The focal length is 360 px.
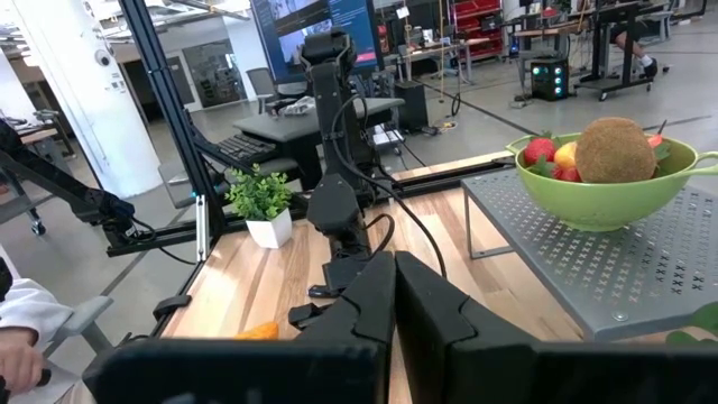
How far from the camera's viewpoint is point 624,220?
0.34 m

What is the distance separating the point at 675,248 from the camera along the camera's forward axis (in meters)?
0.33

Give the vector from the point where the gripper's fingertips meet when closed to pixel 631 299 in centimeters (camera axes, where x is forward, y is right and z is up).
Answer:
(17.5, 20.3, -5.7)

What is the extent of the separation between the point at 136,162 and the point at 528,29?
516.8cm

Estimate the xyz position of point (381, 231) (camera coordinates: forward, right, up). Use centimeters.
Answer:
(74.4, 4.5, -5.8)

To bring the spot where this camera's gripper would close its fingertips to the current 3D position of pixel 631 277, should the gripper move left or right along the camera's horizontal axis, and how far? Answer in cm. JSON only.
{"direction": "right", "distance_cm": 21.8}

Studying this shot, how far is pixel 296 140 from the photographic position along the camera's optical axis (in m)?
1.11

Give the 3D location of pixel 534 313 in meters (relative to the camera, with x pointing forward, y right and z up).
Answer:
(0.470, 0.226, -0.143)

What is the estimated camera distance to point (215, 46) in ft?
14.64

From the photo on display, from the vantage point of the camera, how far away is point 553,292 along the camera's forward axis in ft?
1.03

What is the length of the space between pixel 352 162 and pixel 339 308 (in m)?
0.48

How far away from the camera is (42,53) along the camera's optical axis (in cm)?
323.4

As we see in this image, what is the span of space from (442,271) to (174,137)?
0.62 meters

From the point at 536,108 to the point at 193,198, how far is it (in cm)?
463.7

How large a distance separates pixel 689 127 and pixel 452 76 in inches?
133.46

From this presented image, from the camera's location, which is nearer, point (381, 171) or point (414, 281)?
point (414, 281)

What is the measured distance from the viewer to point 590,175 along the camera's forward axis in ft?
1.12

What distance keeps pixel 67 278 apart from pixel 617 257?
10.761ft

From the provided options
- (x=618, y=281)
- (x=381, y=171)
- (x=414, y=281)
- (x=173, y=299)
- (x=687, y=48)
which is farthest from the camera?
(x=687, y=48)

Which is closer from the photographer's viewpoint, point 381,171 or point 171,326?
point 171,326

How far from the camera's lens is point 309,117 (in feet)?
4.26

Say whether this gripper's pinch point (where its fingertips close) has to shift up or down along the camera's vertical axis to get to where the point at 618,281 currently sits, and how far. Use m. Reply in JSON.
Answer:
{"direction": "down", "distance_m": 0.047}

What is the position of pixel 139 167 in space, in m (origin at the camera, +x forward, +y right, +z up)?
(3.795, -2.304, 0.370)

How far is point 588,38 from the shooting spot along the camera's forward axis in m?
4.83

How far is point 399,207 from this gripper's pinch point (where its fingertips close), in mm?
725

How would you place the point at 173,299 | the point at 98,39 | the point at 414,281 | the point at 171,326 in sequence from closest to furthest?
the point at 414,281 → the point at 171,326 → the point at 173,299 → the point at 98,39

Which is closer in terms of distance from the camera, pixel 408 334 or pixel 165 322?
pixel 408 334
